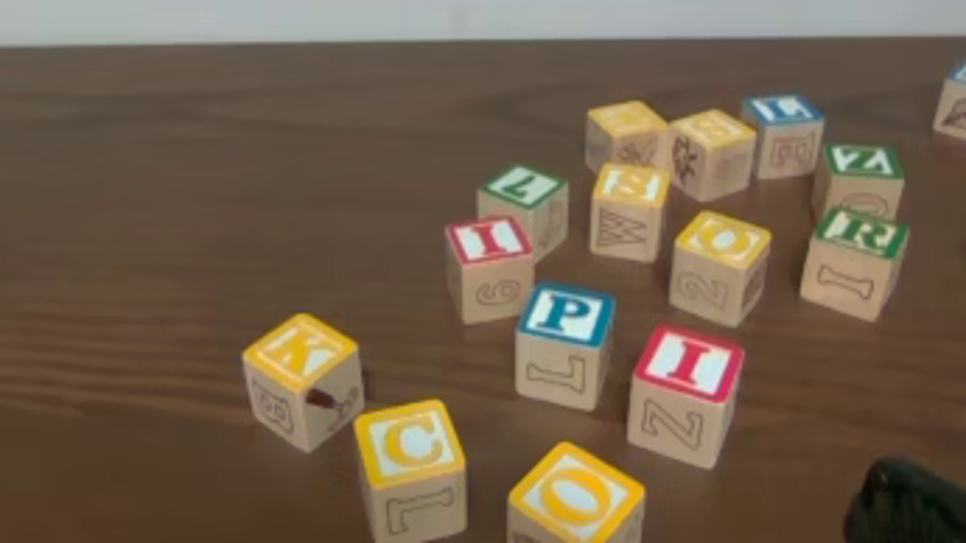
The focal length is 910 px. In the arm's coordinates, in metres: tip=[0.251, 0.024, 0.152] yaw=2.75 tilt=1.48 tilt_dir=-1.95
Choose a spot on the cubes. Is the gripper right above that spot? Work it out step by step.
Cubes: pixel (415, 482)
Going straight down, the gripper lands: below the image
Offset right in the image ≈ -0.003 m
Offset up in the image ≈ 0.119 m
Image right, in the arm's axes = (cos(yaw), sin(yaw)) = (cos(2.75), sin(2.75)) = (-0.924, 0.382)
Image up, in the arm's axes = (-sin(yaw), cos(yaw)) = (-0.382, -0.924)
Move = offset right * image right + offset up * image up = -0.003 * (-0.924, 0.382) + 0.119 * (-0.382, -0.924) = (-0.043, -0.111) m
New position = tip + move = (0.251, 0.024) + (-0.043, -0.111) = (0.208, -0.087) m
Length of the move = sqrt((-0.043)^2 + (-0.111)^2) = 0.119 m
Lined up (within 0.02 m)? 0.119 >= 0.02, so no
